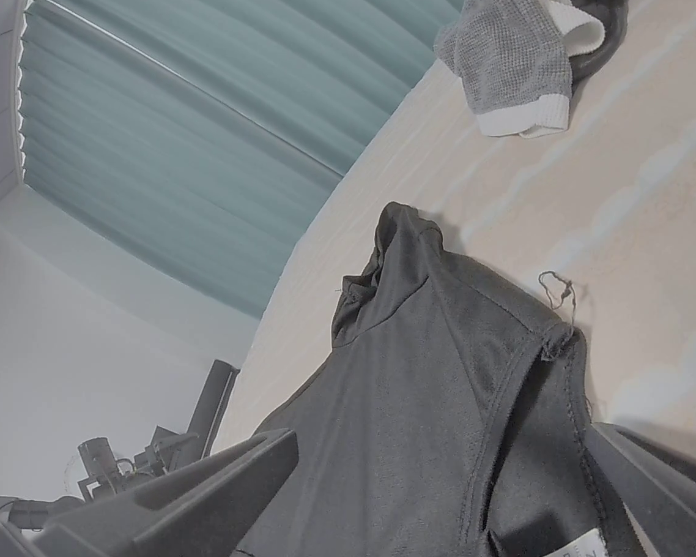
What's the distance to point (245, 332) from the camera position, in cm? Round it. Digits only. 273
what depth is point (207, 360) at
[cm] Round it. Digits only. 251
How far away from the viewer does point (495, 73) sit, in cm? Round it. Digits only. 21
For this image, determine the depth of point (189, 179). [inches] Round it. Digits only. 76
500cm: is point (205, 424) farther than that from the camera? no
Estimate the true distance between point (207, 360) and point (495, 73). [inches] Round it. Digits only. 108
